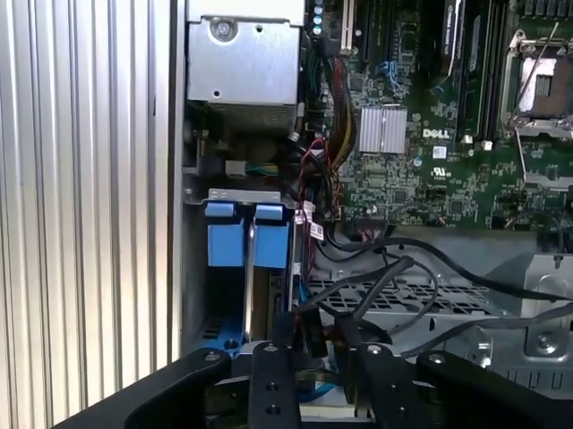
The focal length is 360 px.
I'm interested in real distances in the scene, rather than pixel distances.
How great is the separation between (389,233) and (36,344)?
40.0 cm

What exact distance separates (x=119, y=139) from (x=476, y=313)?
14.79 inches

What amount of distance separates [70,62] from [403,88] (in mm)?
336

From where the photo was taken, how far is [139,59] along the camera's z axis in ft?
1.18

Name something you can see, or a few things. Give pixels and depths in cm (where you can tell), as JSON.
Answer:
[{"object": "thin black cable", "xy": [376, 284]}, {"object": "disk", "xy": [270, 247], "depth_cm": 22.1}]

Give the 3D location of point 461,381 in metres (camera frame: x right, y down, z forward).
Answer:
(0.047, 0.044, 0.095)

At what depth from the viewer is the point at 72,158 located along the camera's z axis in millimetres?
367

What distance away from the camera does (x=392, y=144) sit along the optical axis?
345mm

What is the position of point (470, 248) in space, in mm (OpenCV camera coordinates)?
(197, 32, 376)

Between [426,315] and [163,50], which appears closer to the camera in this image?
[426,315]

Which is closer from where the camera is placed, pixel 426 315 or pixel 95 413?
pixel 95 413

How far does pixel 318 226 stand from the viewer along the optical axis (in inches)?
12.41

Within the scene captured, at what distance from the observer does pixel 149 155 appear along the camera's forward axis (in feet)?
1.22

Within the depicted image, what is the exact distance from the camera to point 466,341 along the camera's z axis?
0.26 metres

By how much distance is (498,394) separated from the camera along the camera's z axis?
8.7cm

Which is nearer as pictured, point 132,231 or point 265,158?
point 265,158

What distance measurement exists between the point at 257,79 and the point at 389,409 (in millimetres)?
177

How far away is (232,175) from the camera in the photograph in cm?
26.9
